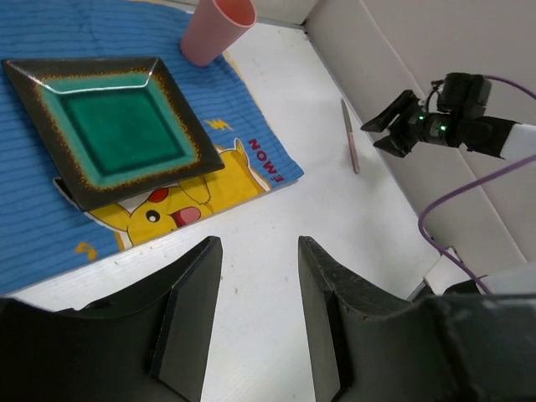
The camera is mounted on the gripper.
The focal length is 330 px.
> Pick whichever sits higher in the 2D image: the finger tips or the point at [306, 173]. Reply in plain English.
In the 2D image, the point at [306, 173] appears higher than the finger tips.
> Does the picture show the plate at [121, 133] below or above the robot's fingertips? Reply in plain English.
In the picture, the plate at [121, 133] is above the robot's fingertips.
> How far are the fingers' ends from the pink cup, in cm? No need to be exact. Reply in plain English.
About 45 centimeters straight-line.
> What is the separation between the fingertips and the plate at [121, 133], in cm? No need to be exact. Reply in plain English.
Roughly 35 centimeters.
